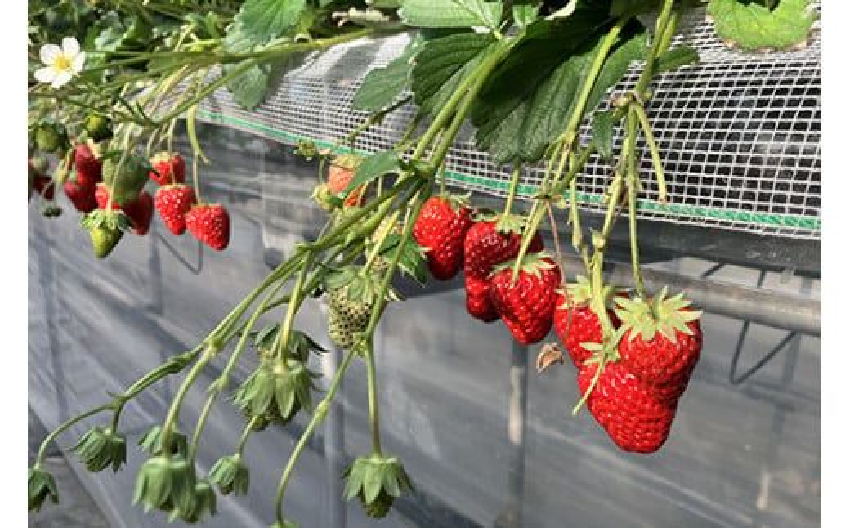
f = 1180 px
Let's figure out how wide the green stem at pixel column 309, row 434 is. ~0.3 cm
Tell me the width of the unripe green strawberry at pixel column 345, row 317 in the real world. ~2.1 cm
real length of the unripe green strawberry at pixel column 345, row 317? ~3.0 cm
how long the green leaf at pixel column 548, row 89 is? ~9.7 cm
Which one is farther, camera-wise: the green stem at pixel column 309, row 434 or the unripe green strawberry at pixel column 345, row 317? the unripe green strawberry
